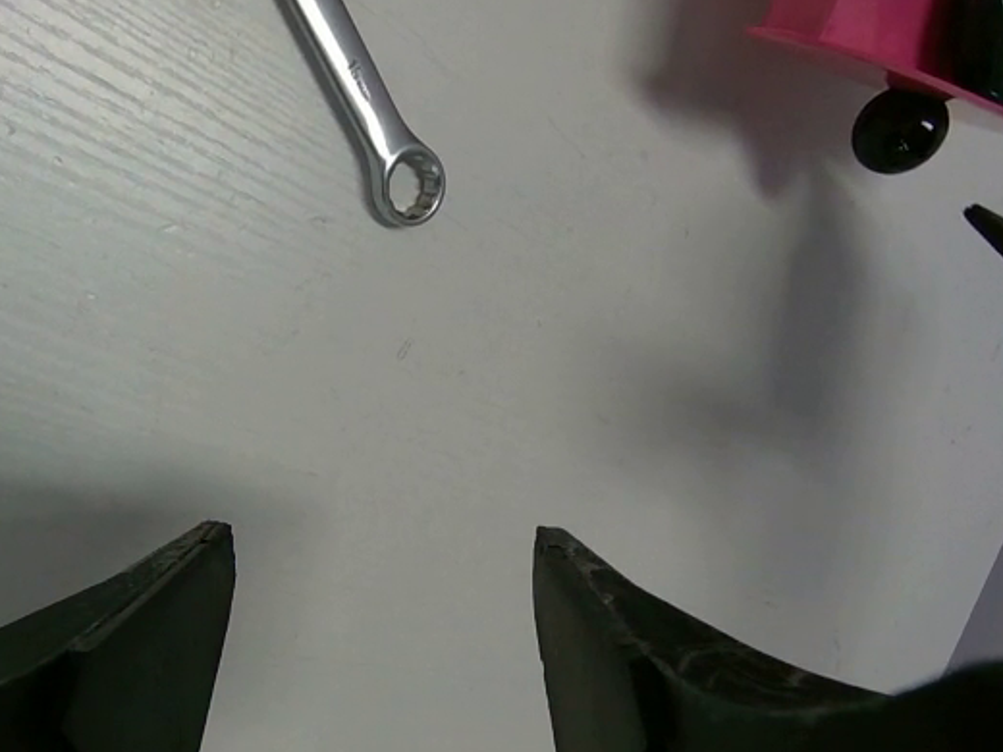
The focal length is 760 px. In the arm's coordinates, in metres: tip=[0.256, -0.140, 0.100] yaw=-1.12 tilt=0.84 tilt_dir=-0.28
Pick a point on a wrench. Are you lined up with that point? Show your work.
Wrench: at (367, 101)
Spot straight below the gripper: (209, 440)
Gap right in the picture: about 0.048 m
Gap up in the picture: about 0.091 m
Picture right, in the arm's axes = (cos(yaw), sin(yaw)) = (cos(-1.12), sin(-1.12)) = (0.436, -0.900)
Picture up, in the arm's axes = (-sin(yaw), cos(yaw)) = (0.900, 0.436)
Move = gap right * picture right + gap up * picture up = 0.048 * (0.436, -0.900) + 0.091 * (0.900, 0.436) = (0.103, -0.004) m
Goal = tip + move = (0.256, -0.140) + (0.103, -0.004) = (0.359, -0.144) m
Distance to move = sqrt(0.103^2 + (-0.004)^2) = 0.103 m
Lined up (within 0.02 m)? 0.103 >= 0.02, so no
